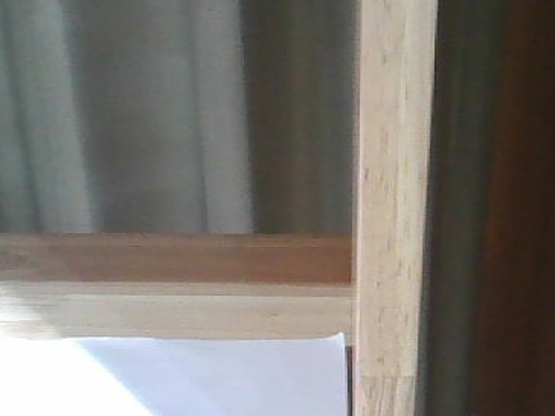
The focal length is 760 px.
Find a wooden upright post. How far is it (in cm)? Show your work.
Location: (394, 253)
Edges: (353, 312), (420, 314)
Size in pixels = √((420 − 353)² + (314 − 312)²) = 67 px
Real size ≈ 1.7 cm
Depth = focal length × real size / size in pixels = 760 × 1.7 / 67 = 19.3 cm
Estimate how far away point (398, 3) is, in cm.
15.7
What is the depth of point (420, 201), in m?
0.17
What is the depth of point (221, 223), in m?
0.60
